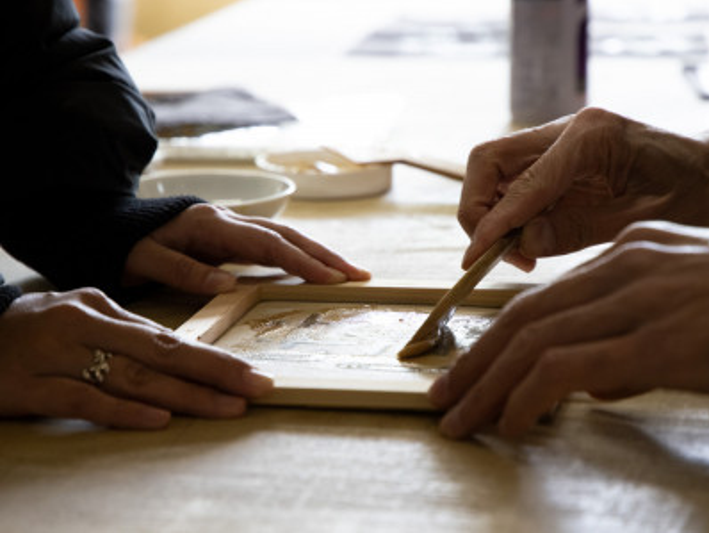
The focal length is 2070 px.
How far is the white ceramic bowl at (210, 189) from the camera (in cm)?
169.4
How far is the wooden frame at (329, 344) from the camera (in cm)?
140.7
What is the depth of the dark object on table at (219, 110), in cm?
202.4
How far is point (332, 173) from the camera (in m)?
1.78
